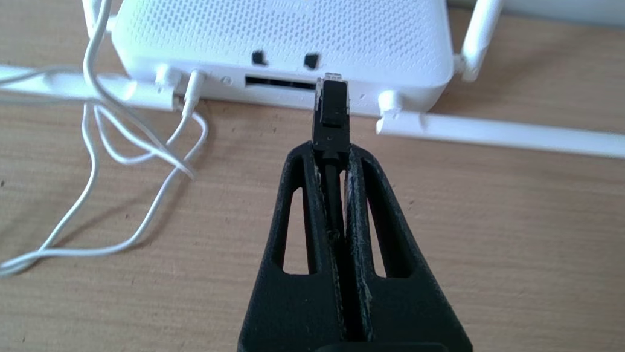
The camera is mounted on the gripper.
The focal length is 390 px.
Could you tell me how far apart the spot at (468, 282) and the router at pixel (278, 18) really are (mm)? 176 millimeters.
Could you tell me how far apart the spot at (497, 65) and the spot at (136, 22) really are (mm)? 237 millimeters.
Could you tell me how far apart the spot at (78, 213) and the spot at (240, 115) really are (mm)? 102 millimeters.
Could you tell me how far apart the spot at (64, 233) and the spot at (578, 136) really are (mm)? 293 millimeters.
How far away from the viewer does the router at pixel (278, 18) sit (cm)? 23 centimeters.
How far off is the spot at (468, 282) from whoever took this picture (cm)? 20 centimeters.
